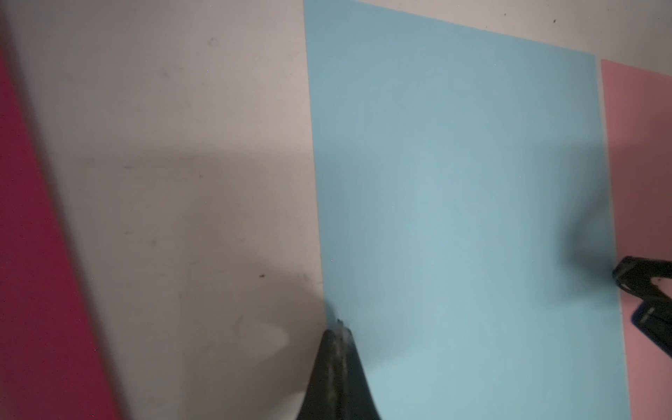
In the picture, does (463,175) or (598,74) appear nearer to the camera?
(463,175)

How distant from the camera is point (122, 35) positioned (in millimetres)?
77

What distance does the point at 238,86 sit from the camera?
88mm

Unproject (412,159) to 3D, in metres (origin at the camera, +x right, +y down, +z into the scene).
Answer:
(0.037, -0.020, 0.110)

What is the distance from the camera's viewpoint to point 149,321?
77 mm

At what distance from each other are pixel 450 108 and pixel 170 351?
15.1 centimetres

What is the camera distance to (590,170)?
155 millimetres

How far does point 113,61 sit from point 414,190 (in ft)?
0.394

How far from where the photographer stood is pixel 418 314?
109 millimetres

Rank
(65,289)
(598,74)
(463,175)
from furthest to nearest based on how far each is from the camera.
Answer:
(598,74) → (463,175) → (65,289)

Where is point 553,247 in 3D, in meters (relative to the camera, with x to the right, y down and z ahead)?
(0.130, 0.023, 0.139)

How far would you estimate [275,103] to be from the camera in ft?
0.302

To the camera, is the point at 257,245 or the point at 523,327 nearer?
the point at 257,245

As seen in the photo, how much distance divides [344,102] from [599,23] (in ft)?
0.689

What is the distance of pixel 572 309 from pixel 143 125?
0.233m

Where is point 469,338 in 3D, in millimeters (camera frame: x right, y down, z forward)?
(67, 62, 117)

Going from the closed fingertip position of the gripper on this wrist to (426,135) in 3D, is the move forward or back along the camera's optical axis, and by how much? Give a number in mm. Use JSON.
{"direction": "forward", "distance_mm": 18}

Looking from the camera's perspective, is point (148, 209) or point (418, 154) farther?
point (418, 154)

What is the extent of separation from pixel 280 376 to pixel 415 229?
80mm

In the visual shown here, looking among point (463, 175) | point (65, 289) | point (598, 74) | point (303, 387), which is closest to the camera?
point (65, 289)

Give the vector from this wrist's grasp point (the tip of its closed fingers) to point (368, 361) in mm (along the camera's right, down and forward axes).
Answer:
(15, 12, 6)

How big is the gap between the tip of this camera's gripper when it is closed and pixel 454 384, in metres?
0.068

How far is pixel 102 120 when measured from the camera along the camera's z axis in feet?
0.246

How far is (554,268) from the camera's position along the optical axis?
0.139 metres

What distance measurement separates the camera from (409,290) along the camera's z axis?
108 millimetres

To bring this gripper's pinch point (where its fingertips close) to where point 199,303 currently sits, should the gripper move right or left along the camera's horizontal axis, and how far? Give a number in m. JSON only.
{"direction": "left", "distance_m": 0.047}

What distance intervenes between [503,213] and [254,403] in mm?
143
